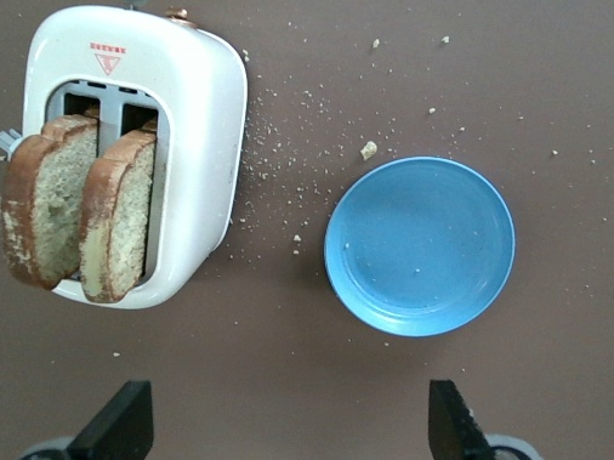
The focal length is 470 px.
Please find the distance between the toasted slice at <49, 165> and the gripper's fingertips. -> 215mm
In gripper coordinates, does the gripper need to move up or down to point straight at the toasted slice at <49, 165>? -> up
